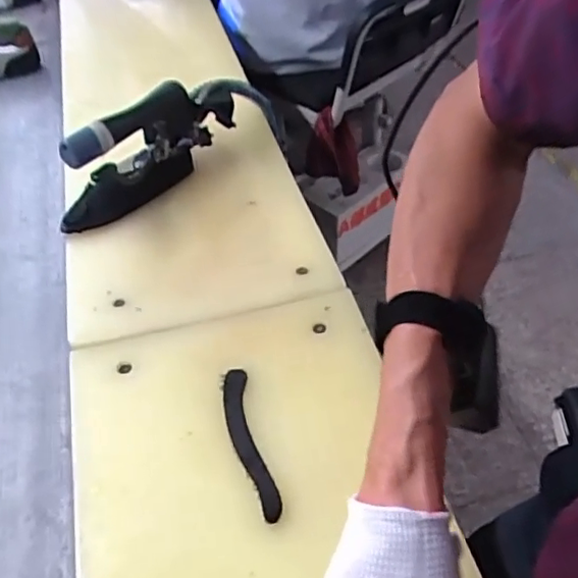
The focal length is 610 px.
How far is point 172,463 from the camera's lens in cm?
47.8

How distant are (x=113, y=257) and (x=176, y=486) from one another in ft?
0.851

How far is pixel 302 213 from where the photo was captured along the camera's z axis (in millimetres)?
657

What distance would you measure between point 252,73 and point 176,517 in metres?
0.970

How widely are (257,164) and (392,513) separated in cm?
51.4

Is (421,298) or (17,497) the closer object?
(421,298)

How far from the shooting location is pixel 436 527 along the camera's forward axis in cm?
29.7

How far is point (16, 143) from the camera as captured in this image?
0.875 m

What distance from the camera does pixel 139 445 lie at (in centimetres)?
48.6

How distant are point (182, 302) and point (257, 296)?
0.071 meters

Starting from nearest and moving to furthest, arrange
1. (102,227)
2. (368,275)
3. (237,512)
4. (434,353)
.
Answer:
1. (434,353)
2. (237,512)
3. (102,227)
4. (368,275)

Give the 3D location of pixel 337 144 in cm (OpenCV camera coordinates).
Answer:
(9.8, -28.9, 122.5)

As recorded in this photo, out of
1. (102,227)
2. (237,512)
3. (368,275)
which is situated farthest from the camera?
(368,275)

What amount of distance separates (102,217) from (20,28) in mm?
502

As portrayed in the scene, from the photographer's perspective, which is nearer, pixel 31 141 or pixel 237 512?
pixel 237 512

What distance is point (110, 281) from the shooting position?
600 mm

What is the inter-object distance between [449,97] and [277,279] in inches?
9.78

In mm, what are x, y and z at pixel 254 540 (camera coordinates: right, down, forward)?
(-25, 178, 433)

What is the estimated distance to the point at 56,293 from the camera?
2.185 feet

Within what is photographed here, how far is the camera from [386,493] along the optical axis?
0.310 metres

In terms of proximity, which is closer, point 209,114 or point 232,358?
point 232,358

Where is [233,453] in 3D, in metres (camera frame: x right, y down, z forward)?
(-0.043, 0.129, 0.480)

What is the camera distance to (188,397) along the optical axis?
517 millimetres
